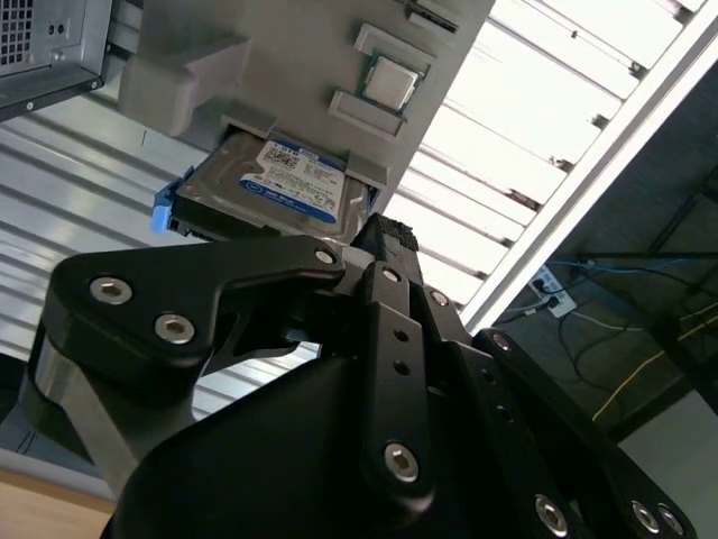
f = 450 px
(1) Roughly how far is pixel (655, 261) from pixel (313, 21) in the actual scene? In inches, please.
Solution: 49.0 in
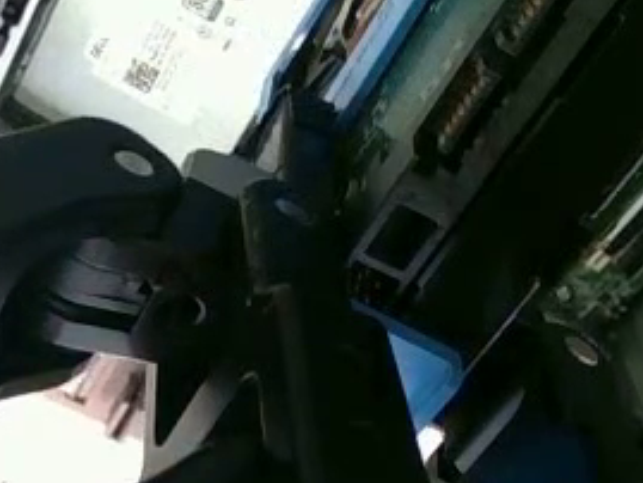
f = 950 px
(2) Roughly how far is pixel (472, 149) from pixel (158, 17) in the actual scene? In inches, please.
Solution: 8.5 in
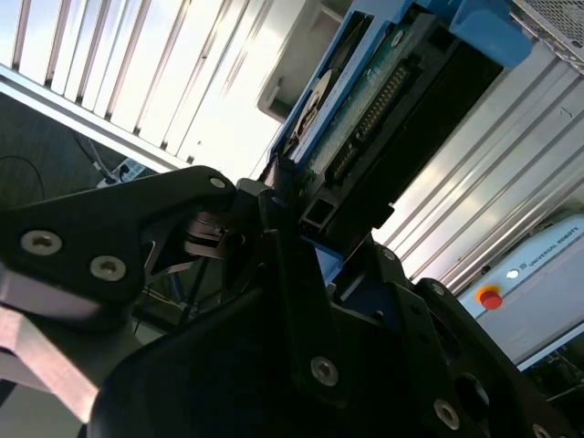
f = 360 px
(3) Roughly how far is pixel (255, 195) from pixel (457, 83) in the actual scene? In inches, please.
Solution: 2.7 in
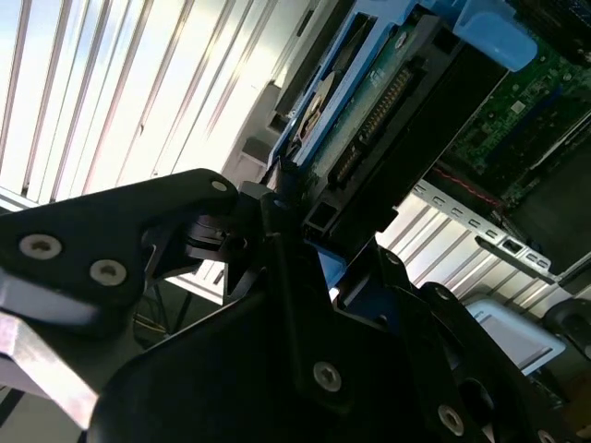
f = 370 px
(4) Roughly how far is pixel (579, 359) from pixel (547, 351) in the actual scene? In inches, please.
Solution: 71.5 in
